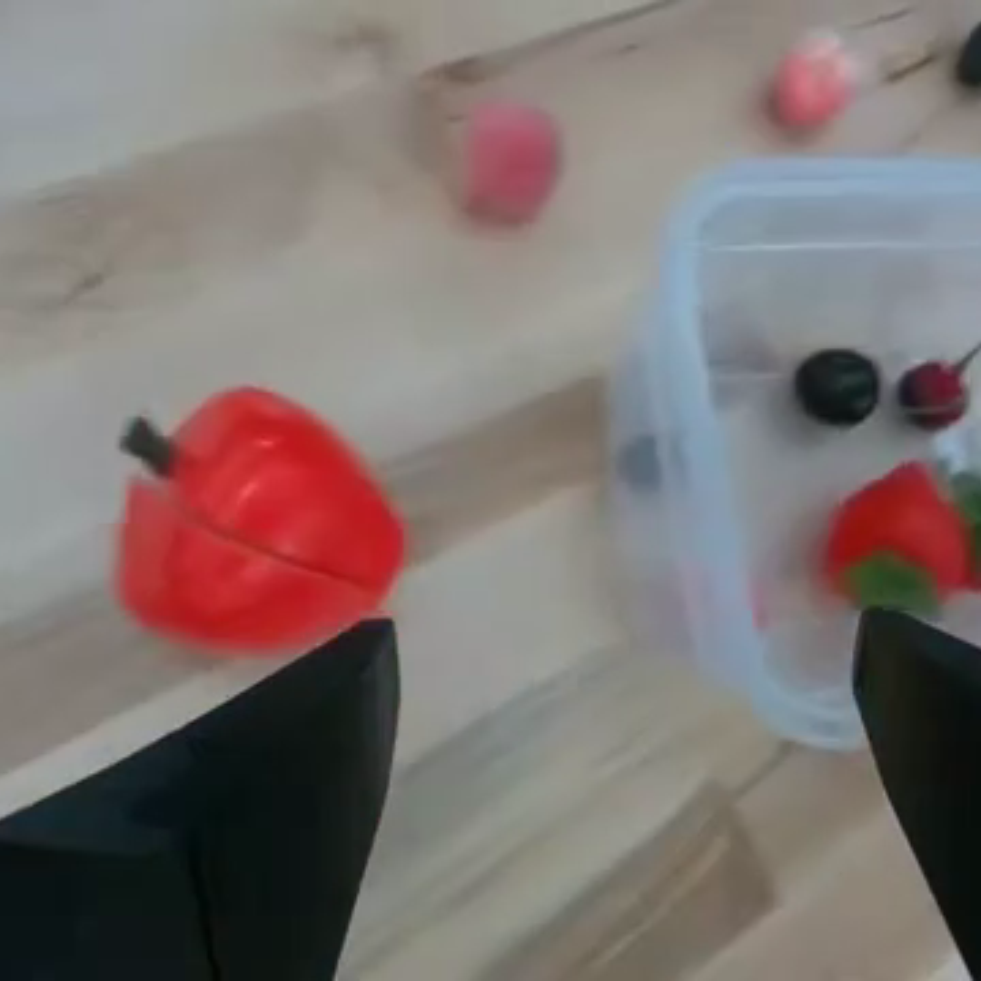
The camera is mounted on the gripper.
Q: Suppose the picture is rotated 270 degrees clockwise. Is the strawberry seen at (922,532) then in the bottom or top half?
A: top
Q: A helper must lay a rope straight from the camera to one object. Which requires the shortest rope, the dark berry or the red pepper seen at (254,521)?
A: the red pepper
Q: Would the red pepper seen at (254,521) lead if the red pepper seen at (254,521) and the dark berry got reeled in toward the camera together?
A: yes
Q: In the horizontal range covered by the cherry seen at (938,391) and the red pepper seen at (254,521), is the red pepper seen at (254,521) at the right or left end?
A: left
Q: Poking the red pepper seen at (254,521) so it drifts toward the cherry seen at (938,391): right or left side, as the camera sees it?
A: left
